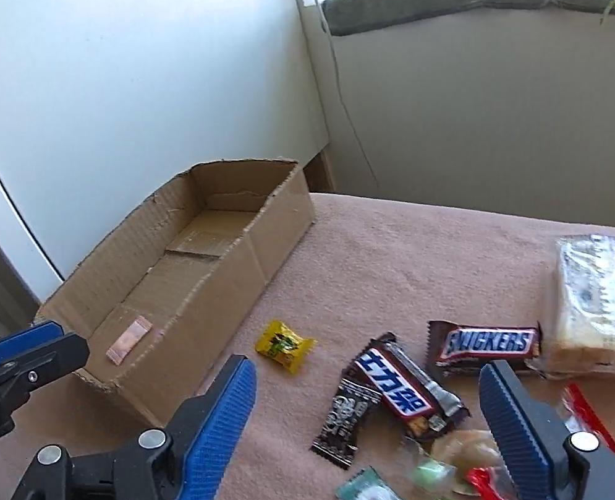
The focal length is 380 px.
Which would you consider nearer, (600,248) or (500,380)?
(500,380)

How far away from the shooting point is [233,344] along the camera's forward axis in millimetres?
284

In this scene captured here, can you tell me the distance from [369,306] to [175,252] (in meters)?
0.233

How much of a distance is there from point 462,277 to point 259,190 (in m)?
0.230

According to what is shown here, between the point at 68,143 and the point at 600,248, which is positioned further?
the point at 68,143

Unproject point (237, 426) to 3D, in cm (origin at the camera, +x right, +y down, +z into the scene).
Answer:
(-2.1, 4.8, 9.7)

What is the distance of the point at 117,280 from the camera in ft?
1.183

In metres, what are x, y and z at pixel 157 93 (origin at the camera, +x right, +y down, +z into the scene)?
(-0.211, -0.212, 0.464)

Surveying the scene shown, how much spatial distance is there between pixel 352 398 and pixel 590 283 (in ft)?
0.536

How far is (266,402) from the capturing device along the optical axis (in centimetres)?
23.8

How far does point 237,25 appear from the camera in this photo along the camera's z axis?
553 millimetres

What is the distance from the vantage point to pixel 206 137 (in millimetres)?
556

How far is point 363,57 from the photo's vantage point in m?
0.667

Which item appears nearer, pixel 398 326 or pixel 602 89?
pixel 398 326

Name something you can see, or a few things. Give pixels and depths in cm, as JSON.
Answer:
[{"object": "dark blue bar", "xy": [406, 388], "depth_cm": 19.9}]

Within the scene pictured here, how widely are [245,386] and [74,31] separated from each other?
46.0 centimetres

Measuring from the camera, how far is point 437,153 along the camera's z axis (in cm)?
70.4

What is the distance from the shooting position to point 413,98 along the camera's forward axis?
2.174ft
